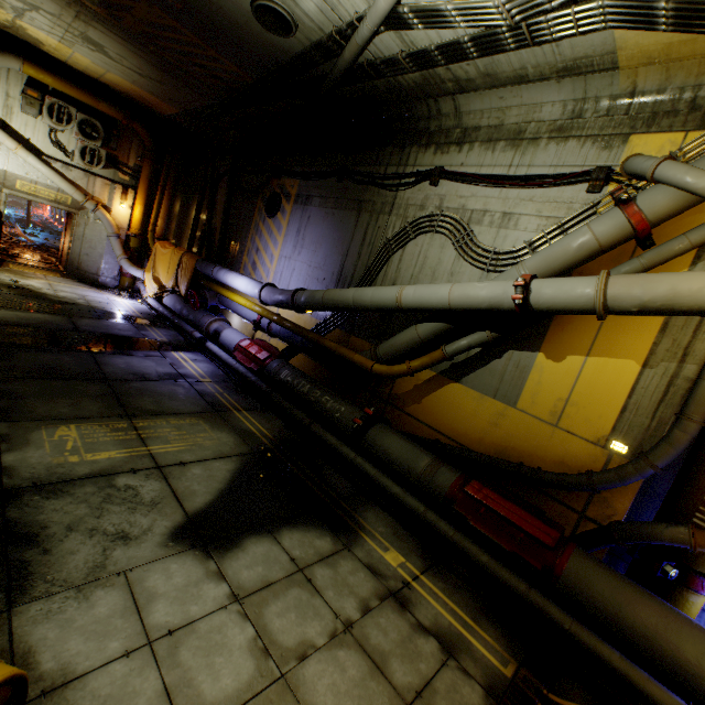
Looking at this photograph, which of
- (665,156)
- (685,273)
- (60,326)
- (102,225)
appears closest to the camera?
(685,273)

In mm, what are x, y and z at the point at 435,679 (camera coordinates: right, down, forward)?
(742, 2915, 3146)

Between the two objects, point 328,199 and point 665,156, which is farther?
point 328,199

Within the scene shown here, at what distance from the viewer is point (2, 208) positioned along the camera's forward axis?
1234 cm

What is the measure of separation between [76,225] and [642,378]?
1817 centimetres

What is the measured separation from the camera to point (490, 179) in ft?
21.6

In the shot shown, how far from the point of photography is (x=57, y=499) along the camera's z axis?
372cm

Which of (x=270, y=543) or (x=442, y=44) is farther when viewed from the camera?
(x=442, y=44)

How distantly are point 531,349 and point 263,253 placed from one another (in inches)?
346

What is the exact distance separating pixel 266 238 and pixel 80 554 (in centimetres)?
1004

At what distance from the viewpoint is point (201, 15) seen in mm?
6953

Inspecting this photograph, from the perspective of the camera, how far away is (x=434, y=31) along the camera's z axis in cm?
546

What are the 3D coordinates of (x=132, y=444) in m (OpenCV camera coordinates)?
(-3.13, 1.31, 5.02)

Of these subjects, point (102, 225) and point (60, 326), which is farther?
point (102, 225)

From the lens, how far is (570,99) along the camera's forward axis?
575 centimetres

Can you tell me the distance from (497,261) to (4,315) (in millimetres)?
10807

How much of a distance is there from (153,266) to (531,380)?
14059 mm

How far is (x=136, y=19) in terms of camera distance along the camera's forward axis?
781 cm

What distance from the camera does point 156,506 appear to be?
13.3 feet

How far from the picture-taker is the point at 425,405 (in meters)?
7.17

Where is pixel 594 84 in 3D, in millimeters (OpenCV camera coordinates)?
(3716, -4123, 5418)

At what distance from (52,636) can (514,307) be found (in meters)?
5.84

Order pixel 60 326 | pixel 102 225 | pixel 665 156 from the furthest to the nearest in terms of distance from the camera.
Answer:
pixel 102 225, pixel 60 326, pixel 665 156
